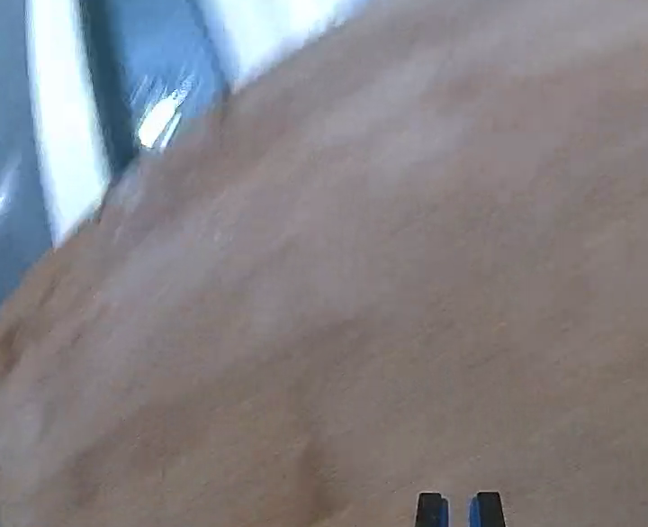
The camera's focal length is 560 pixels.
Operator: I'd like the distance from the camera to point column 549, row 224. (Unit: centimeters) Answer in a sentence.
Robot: The camera sees point column 549, row 224 at a depth of 14.7 centimeters.
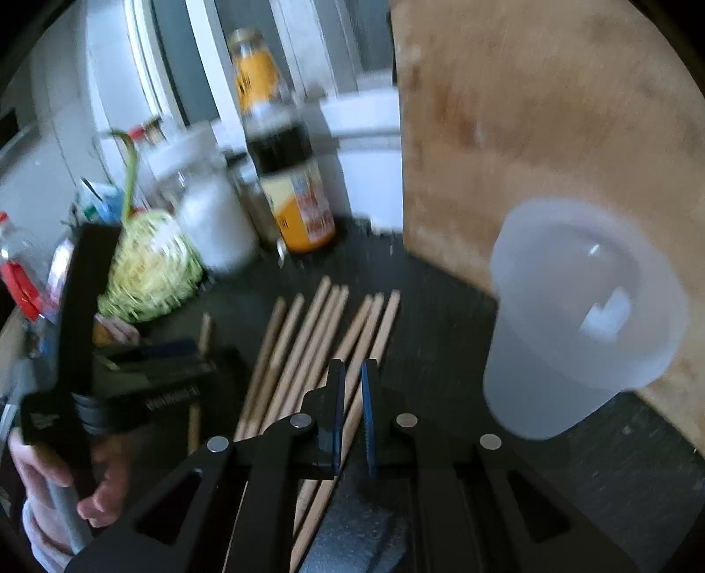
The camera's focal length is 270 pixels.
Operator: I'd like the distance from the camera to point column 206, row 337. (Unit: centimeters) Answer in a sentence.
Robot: The camera sees point column 206, row 337 at a depth of 23.2 centimeters.
